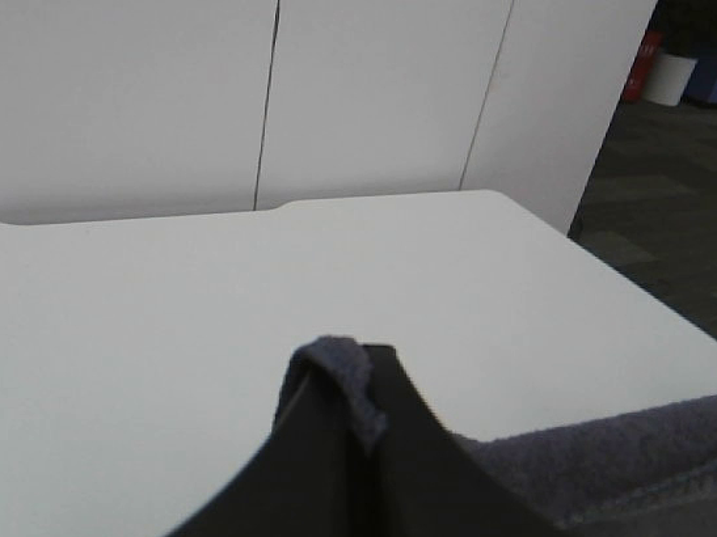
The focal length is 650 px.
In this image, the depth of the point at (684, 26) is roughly 5.026 m.
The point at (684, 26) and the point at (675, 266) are 3.296 m apart.
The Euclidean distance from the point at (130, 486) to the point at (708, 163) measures 4.254 m.
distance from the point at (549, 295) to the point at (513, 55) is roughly 0.447 m
